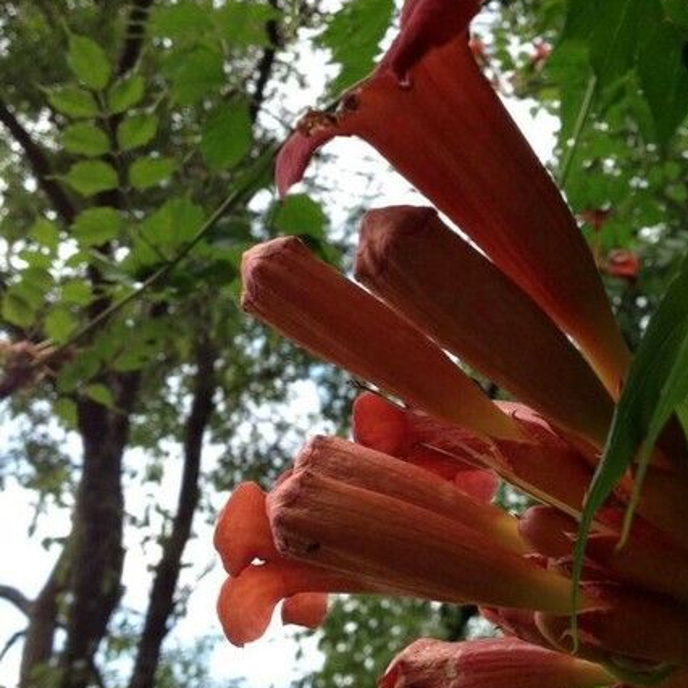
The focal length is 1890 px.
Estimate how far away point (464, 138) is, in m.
0.251
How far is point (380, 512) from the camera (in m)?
0.257
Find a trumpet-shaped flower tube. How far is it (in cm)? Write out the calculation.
Position in the image: (470, 159)
Edges: (390, 49), (622, 378)
Size in the image = √((622 - 390)² + (378 - 49)²) = 403 px
True size ≈ 5.4 cm
Distance from the camera = focal length · true size / size in the image = 1890 · 5.4 / 403 = 25.3 cm
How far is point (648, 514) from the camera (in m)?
0.258
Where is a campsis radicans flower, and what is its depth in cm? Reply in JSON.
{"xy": [467, 433], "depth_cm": 27.2}
